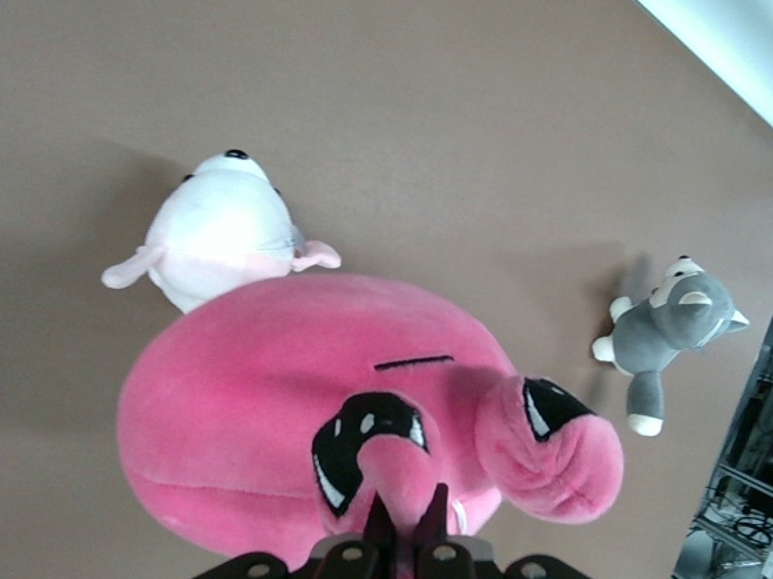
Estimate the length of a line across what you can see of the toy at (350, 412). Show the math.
Actual size: about 17.2 cm
Edges: (118, 448), (549, 382)
Apparent size = sqrt((549 - 118)^2 + (448 - 382)^2) = 436 px
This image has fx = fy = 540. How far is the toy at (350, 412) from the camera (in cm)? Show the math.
Depth = focal length * actual size / apparent size = 540 * 17.2 / 436 = 21.3 cm
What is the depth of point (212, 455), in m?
0.198
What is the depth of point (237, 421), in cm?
19.9
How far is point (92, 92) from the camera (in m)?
0.435
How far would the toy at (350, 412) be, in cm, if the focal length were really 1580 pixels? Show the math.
Depth = focal length * actual size / apparent size = 1580 * 17.2 / 436 = 62.3 cm
